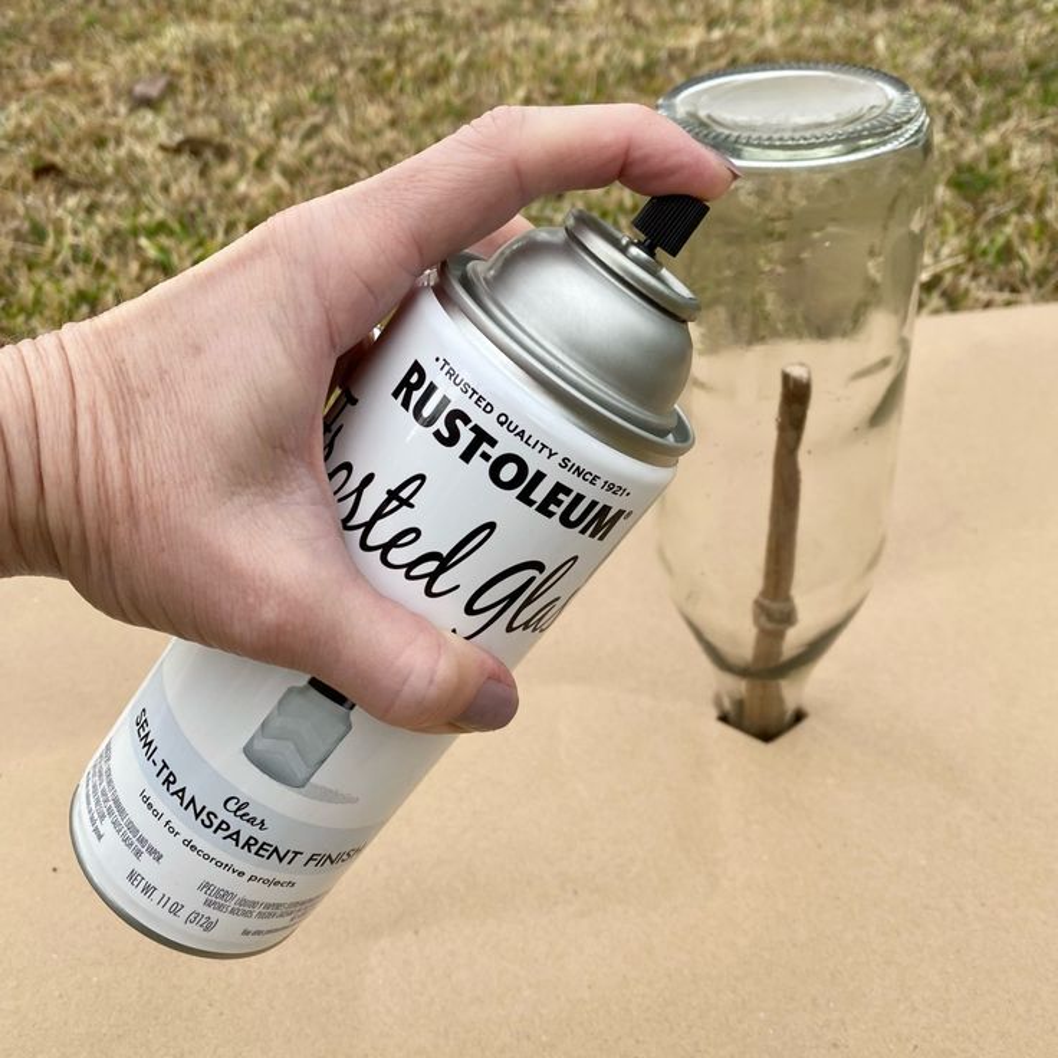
(1) how big is the spray paint can lengthwise
A rough figure will do. Write numbers in words.
Solution: Eight inches.
(2) depth check: the black spray nozzle vs the wooden dowel, which is farther
Solution: The wooden dowel.
(3) Tell me the distance from the camera to the glass jar. A rough figure will do. Write numbers in words.
Solution: Twenty-one inches.
(4) Does a 1.3 inches opening suffice to grasp the spray paint can across its width?
Solution: No.
